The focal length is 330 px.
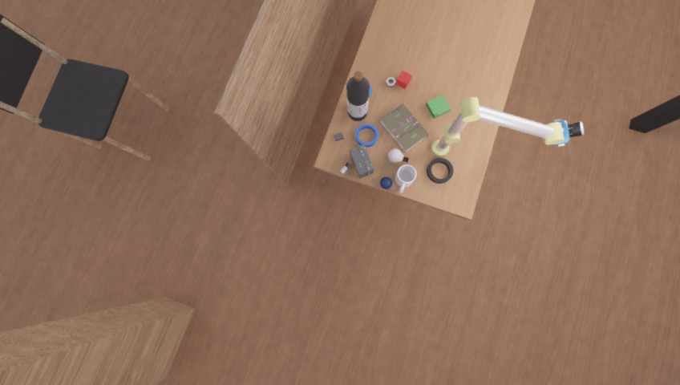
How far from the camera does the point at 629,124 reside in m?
2.21

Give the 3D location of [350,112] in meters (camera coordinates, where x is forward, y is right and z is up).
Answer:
(1.426, 0.046, 0.341)

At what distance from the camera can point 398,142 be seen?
4.705 ft

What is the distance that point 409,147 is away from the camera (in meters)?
1.42

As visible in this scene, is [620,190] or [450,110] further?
[620,190]

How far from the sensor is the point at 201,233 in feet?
7.26

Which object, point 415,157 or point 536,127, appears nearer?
point 536,127

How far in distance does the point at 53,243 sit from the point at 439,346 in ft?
8.54

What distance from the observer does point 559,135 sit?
1097mm

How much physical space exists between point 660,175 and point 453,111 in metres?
1.71

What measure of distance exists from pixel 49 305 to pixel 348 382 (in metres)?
1.99

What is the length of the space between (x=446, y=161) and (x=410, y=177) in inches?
6.34

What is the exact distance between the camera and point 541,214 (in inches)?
83.95

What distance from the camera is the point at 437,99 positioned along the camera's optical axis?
146.0cm

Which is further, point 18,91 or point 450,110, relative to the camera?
point 18,91

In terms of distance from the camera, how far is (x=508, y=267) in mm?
2082

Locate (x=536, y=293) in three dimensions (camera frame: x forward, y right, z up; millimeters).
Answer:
(2046, 1206, -616)
